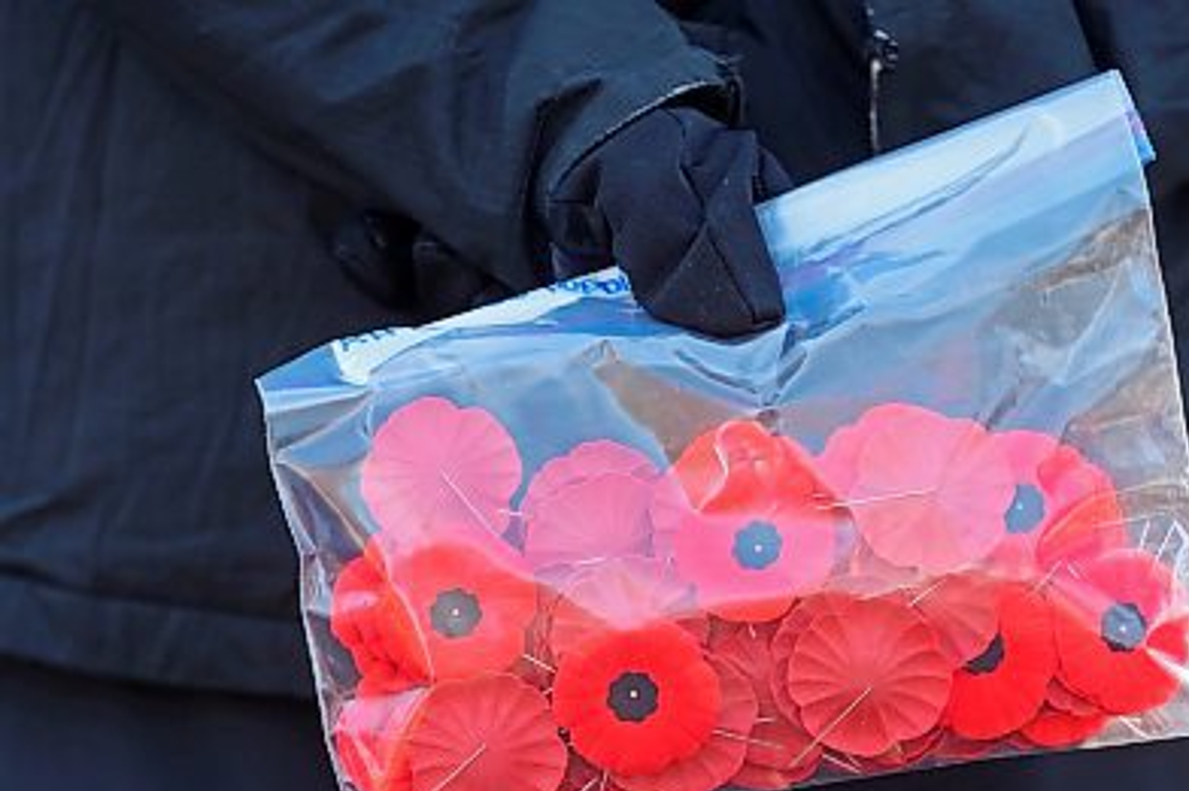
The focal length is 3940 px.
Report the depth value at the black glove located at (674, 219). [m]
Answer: Approx. 1.137 metres
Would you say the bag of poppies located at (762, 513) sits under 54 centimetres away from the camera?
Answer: No
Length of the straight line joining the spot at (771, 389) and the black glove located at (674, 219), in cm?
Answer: Approx. 5.7 centimetres
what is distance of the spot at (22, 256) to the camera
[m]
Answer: Approx. 1.254 metres
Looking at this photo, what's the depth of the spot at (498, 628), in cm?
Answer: Approx. 110.6 centimetres
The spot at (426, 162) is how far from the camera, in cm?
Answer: Approx. 120.0 centimetres
